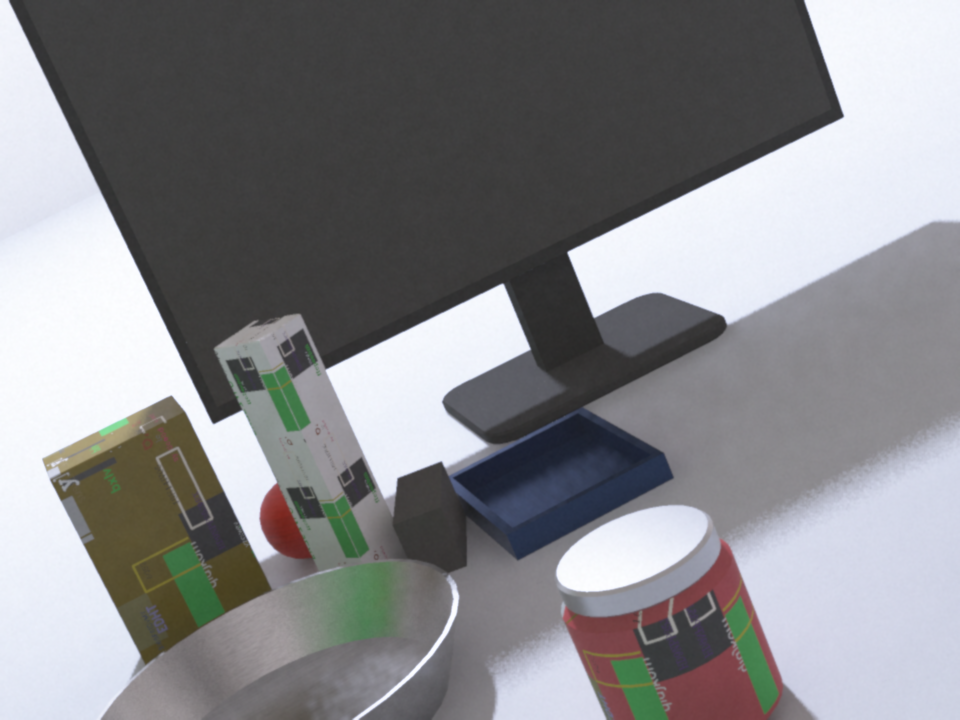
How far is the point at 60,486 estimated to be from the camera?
1.155 metres

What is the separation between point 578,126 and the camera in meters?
1.408

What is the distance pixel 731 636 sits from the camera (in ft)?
2.723

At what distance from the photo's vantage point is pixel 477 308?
175.3 cm

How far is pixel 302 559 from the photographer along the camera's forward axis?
1.302 meters

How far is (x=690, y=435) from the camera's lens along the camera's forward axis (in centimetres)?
122.8

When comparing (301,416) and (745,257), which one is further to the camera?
(745,257)

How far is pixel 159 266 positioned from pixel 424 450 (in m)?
0.263

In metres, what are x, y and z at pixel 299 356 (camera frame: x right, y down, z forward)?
(-0.119, -0.002, 1.145)

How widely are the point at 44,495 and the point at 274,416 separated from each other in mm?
674

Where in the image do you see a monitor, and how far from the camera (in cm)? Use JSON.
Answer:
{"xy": [420, 165], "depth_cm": 137.6}

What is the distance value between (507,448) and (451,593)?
0.271 metres

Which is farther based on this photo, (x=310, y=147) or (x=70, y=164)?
(x=70, y=164)

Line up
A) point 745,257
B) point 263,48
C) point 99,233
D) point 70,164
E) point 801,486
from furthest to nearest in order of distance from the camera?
point 70,164, point 99,233, point 745,257, point 263,48, point 801,486

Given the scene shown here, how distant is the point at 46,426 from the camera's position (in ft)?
6.604

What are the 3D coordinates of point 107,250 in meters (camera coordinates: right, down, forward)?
(-0.651, -0.191, 3.043)

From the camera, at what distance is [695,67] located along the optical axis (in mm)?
1428

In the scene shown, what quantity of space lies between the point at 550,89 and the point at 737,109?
16.5 cm

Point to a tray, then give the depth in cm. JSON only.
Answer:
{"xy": [557, 481], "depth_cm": 123.8}
